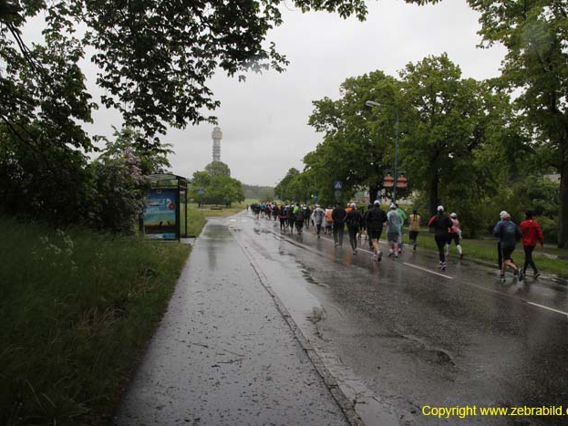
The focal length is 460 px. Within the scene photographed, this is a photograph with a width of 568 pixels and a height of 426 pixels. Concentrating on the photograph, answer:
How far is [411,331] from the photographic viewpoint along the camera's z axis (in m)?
5.99

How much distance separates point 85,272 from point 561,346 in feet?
19.9

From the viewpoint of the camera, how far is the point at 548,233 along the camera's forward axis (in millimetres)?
26295

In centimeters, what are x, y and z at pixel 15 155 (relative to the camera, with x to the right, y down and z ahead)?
(-461, -98, 778)

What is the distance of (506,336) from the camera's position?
19.2 feet

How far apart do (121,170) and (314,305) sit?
660 cm

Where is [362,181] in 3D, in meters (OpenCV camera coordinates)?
(6.70, -2.65, 39.14)

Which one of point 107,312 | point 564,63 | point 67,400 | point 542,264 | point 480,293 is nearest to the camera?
point 67,400

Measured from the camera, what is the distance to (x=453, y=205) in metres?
29.0

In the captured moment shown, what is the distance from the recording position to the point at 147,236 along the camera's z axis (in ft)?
48.1

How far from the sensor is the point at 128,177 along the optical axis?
1164cm

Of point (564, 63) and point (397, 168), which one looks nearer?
point (564, 63)

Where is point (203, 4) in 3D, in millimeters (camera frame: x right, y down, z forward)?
(-971, -2525, 5513)

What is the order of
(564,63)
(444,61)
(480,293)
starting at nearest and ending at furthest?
(480,293), (564,63), (444,61)

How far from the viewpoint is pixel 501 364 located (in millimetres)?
4748

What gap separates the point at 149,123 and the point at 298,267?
6.97m

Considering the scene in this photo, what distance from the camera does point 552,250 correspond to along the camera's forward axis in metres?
19.6

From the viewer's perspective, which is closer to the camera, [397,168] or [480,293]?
[480,293]

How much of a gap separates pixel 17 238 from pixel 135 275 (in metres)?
2.17

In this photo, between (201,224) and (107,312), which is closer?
(107,312)

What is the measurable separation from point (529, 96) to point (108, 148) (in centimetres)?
1650

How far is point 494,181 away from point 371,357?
2791 cm

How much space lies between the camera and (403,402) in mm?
3759
